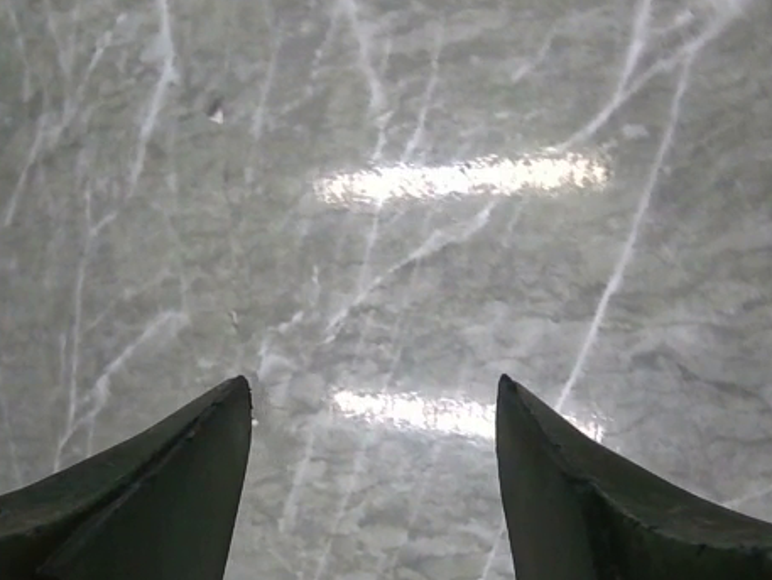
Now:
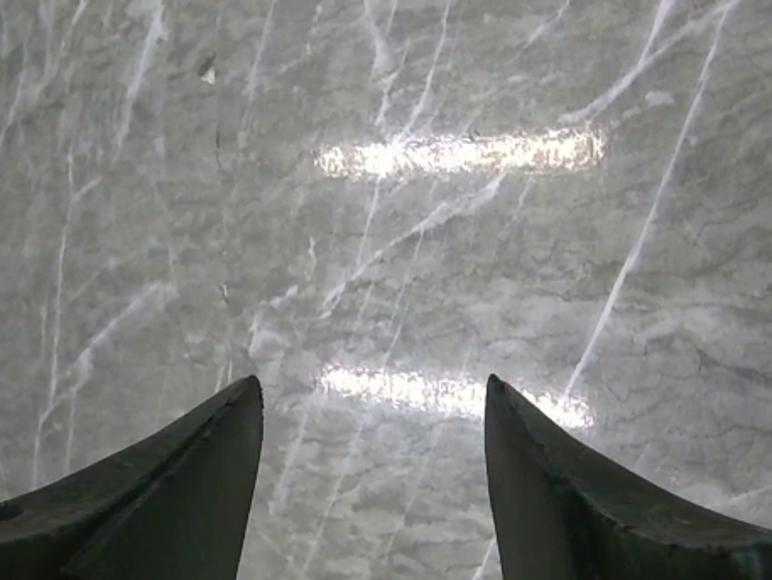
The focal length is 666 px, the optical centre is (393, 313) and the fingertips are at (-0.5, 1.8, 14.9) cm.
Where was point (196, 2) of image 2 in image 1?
[205, 48]
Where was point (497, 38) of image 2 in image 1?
[484, 77]
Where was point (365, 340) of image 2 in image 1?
[367, 362]
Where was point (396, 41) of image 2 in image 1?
[390, 82]
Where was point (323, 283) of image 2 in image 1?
[327, 308]
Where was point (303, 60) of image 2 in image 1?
[304, 100]
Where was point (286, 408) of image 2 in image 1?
[293, 429]
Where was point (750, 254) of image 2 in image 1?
[724, 274]
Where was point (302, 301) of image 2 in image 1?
[308, 326]
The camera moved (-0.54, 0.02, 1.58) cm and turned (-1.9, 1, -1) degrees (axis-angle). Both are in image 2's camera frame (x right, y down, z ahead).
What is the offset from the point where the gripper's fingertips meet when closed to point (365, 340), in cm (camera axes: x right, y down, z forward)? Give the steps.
In image 1: (367, 362)
Lens distortion: small
Corrected for the turn = (367, 362) rotated by (1.9, -1, 1) degrees = (355, 339)
Disparity in x = 355 - 365 = -10 px
Pixels from centre = 355 - 393 = -38 px
Depth = (focal length * move right - pixels from centre * move ahead) / disparity = (666 * (-0.54) - (-38) * 1.58) / (-10) = (-359.64 - (-60.04)) / (-10) = -299.6 / (-10) = 30.0 cm
Right of the camera = (x - centre x) * depth / focal length = (365 - 393) * 30.0 / 666 = -1.3 cm
Down from the camera = (y - centre y) * depth / focal length = (340 - 313) * 30.0 / 666 = 1.2 cm
Offset = (right, down, depth) - fingertips = (-1.3, 1.2, 30.0) - (-0.5, 1.8, 14.9) = (-0.8, -0.6, 15.1) cm
If I closed now, would that point be between the fingertips? no
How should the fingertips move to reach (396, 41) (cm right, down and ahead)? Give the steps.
In image 1: (390, 82)
Lens distortion: small
Corrected for the turn = (390, 82) rotated by (1.9, -1, 1) degrees = (383, 57)
Disparity in y = 57 - 41 = 16 px
Pixels from centre = 57 - 313 = -256 px
Depth = (focal length * move down - pixels from centre * move ahead) / disparity = (666 * 0.02 - (-256) * 1.58) / 16 = (13.32 - (-404.48)) / 16 = 417.8 / 16 = 26.1 cm
Right of the camera = (x - centre x) * depth / focal length = (396 - 393) * 26.1 / 666 = 0.1 cm
Down from the camera = (y - centre y) * depth / focal length = (41 - 313) * 26.1 / 666 = -10.7 cm
Offset = (right, down, depth) - fingertips = (0.1, -10.7, 26.1) - (-0.5, 1.8, 14.9) = (0.6, -12.5, 11.2) cm
If I closed now, would that point be between the fingertips? no
